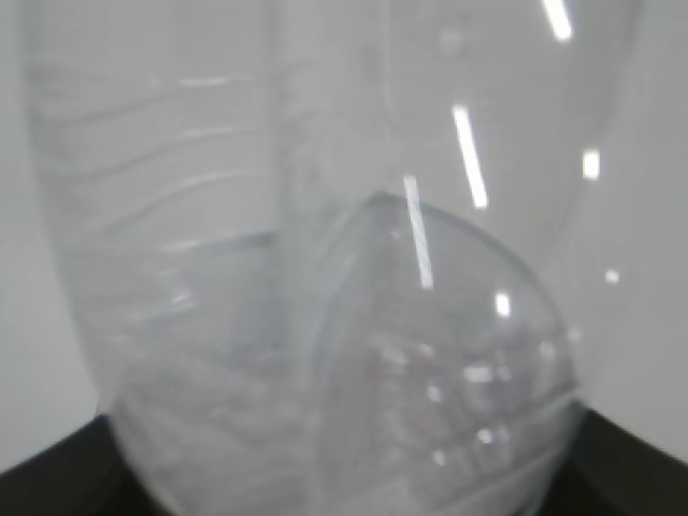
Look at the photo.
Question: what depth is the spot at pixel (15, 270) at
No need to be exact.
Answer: About 13 in.

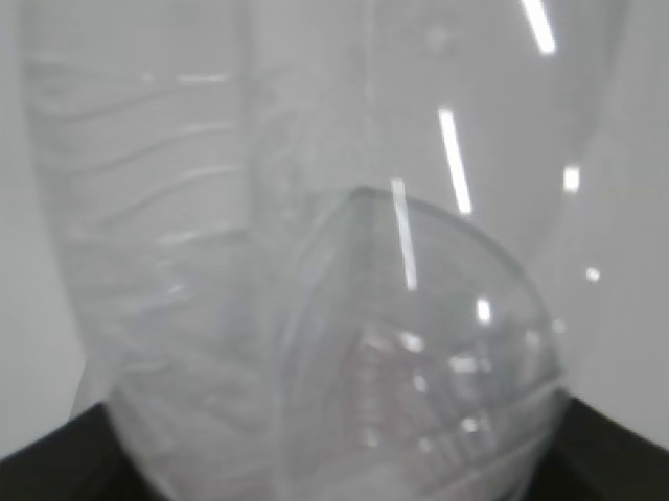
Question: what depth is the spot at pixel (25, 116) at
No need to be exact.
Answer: About 13 in.

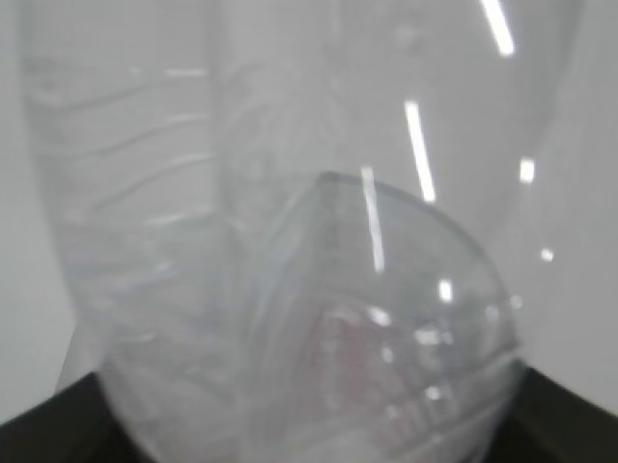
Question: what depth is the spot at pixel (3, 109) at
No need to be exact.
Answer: About 12 in.

